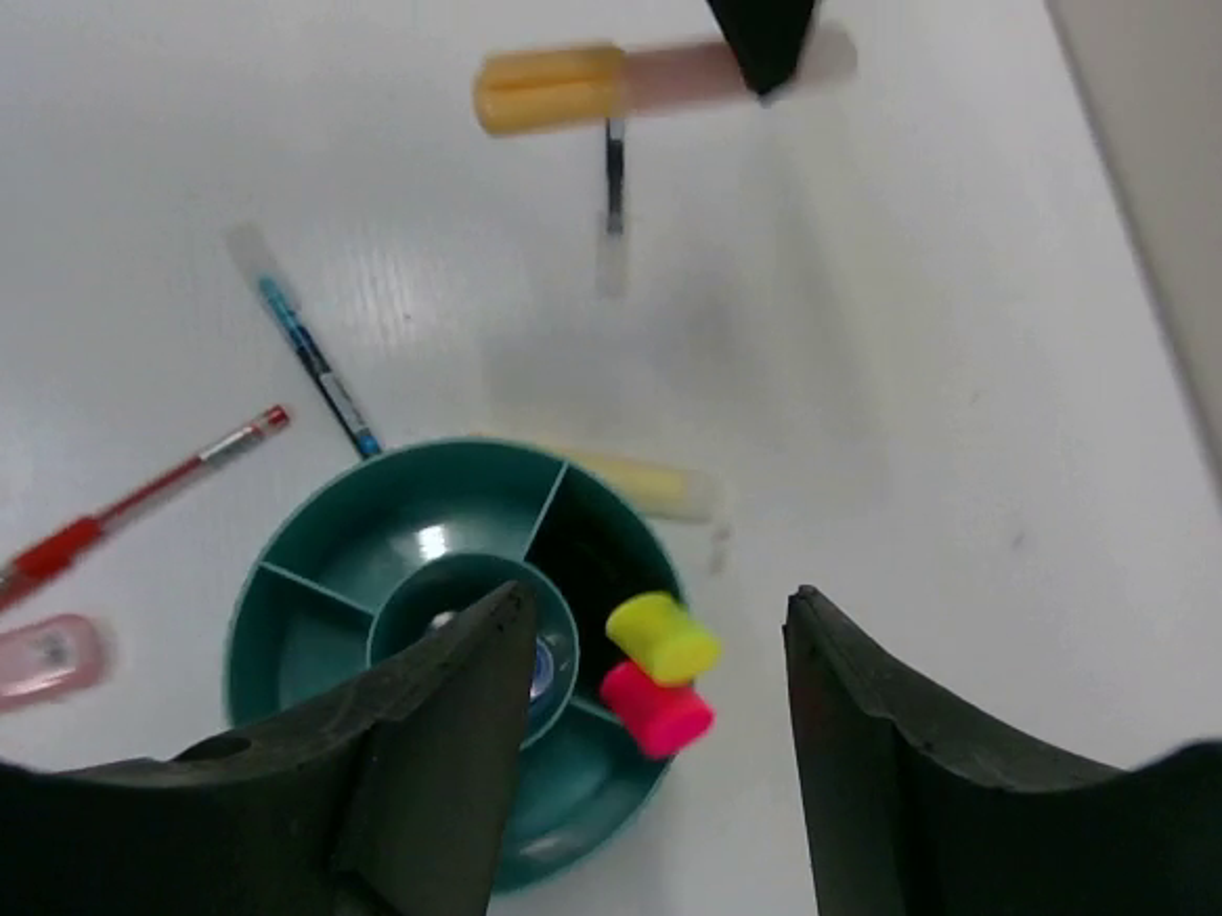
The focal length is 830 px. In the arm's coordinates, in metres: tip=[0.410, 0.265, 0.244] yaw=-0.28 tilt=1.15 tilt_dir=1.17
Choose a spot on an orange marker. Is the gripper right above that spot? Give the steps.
Orange marker: at (611, 86)
Going straight down, the gripper lands at: (581, 648)
Gap right in the picture ≈ -0.005 m (as if seen from straight overhead; perspective puts the point's pixel right of the landing spot)
Gap up in the picture ≈ 0.158 m
Picture right, in the arm's axes = (cos(yaw), sin(yaw)) = (cos(-0.28), sin(-0.28)) = (0.961, -0.276)
Picture up, in the arm's axes = (-sin(yaw), cos(yaw)) = (0.276, 0.961)
Move = gap right × picture right + gap up × picture up = -0.005 × (0.961, -0.276) + 0.158 × (0.276, 0.961) = (0.039, 0.153) m
Target = tip + move = (0.410, 0.265) + (0.039, 0.153) = (0.449, 0.418) m
Length of the move = √(0.039² + 0.153²) = 0.158 m
Lined up (within 0.02 m)? 0.158 ≥ 0.02, so no
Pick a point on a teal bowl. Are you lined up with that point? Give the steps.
Teal bowl: at (317, 631)
Going straight down, the gripper lands at: (581, 648)
Gap right in the picture ≈ -0.088 m
Gap up in the picture ≈ 0.008 m
Picture right, in the arm's axes = (cos(yaw), sin(yaw)) = (cos(-0.28), sin(-0.28)) = (0.961, -0.276)
Picture up, in the arm's axes = (-sin(yaw), cos(yaw)) = (0.276, 0.961)
Move = gap right × picture right + gap up × picture up = -0.088 × (0.961, -0.276) + 0.008 × (0.276, 0.961) = (-0.082, 0.032) m
Target = tip + move = (0.410, 0.265) + (-0.082, 0.032) = (0.328, 0.297) m
Length of the move = √((-0.082)² + 0.032²) = 0.088 m
Lined up (within 0.02 m)? 0.088 ≥ 0.02, so no
